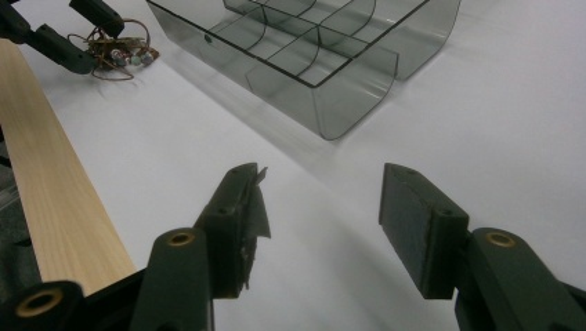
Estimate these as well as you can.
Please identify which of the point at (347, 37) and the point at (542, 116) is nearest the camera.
The point at (542, 116).
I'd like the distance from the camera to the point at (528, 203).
About 0.130 metres.
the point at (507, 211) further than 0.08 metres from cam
Yes.
